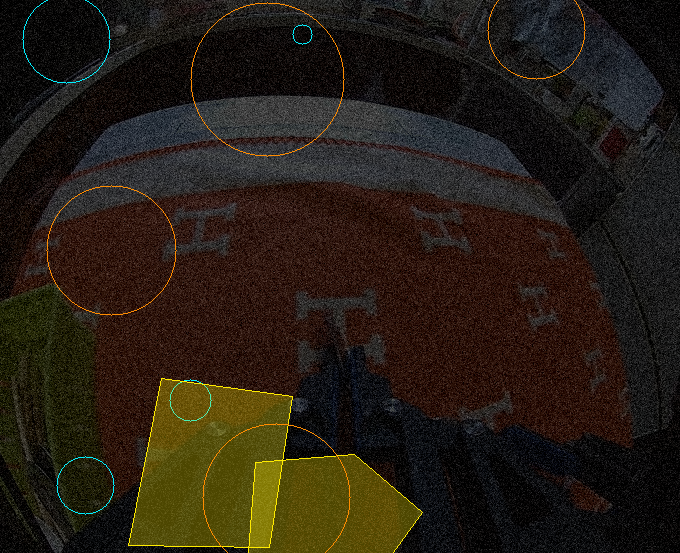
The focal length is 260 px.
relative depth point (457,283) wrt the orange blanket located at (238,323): 0.04 m
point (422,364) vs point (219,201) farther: Point (219,201)
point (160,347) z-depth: 0.11 m
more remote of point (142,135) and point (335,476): Point (142,135)
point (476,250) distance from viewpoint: 0.19 m
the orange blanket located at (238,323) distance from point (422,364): 0.10 m
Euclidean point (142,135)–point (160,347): 0.27 m
